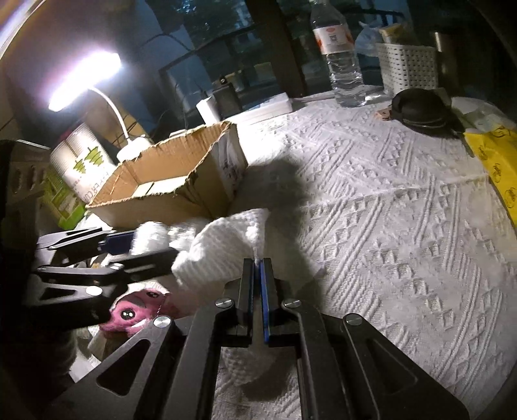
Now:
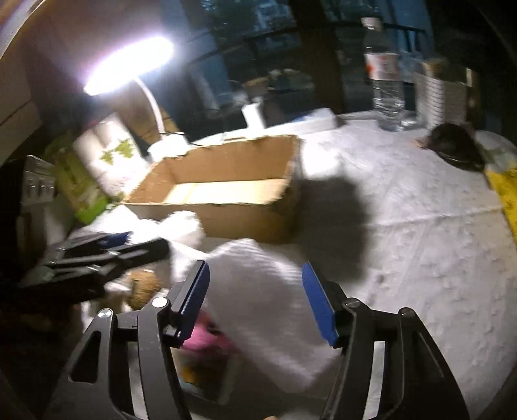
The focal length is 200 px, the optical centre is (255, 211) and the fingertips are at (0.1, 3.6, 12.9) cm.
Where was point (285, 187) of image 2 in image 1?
[191, 172]
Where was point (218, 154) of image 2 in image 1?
[167, 151]
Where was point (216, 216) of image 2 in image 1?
[148, 209]
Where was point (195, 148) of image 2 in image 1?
[147, 148]
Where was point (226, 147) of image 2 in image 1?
[171, 143]
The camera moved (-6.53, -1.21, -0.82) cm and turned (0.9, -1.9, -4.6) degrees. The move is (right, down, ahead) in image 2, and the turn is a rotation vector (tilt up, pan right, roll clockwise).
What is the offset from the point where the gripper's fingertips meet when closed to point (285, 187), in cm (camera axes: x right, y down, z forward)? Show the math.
Match in image 1: (191, 172)
Lens distortion: small
With the camera's turn undone = (191, 172) rotated by (-0.9, 1.9, 4.6) degrees = (202, 171)
Shift in x = 202 - 285 = -83 px
Pixels from centre = 202 - 255 = -53 px
Depth = (focal length * move right - pixels from centre * move ahead) / shift = (200 * (-6.53) - (-53) * (-0.82)) / (-83) = (-1306 - 43.46) / (-83) = -1349.46 / (-83) = 16.3 cm
Right of the camera = (x - centre x) * depth / focal length = (285 - 255) * 16.3 / 200 = 2.4 cm
Down from the camera = (y - centre y) * depth / focal length = (187 - 211) * 16.3 / 200 = -2.0 cm
Offset = (right, down, depth) - fingertips = (2.4, -2.0, 16.3) - (0.1, 3.6, 12.9) = (2.3, -5.6, 3.4) cm
If I closed now, would that point be between the fingertips? no
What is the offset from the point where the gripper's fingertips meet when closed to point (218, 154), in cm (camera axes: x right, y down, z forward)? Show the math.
Match in image 1: (167, 151)
Lens distortion: too large to triangulate
Depth by eye: about 29.3 cm
Right of the camera: about -5.6 cm
Down from the camera: about -8.7 cm
Offset = (right, down, depth) - fingertips = (-5.6, -8.7, 29.3) - (0.1, 3.6, 12.9) = (-5.7, -12.3, 16.4) cm
If I closed now, would that point be between the fingertips? no
